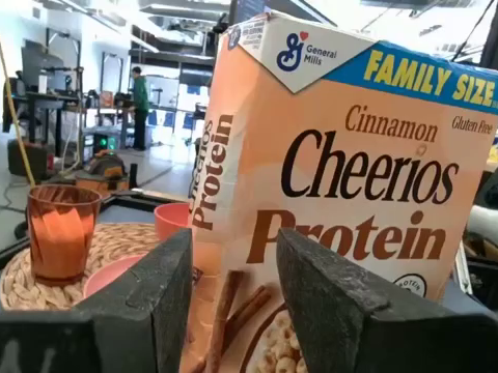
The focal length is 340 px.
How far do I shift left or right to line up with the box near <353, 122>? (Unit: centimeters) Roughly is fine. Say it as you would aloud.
Seven centimetres right

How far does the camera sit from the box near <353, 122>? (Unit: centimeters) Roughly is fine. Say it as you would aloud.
Nineteen centimetres

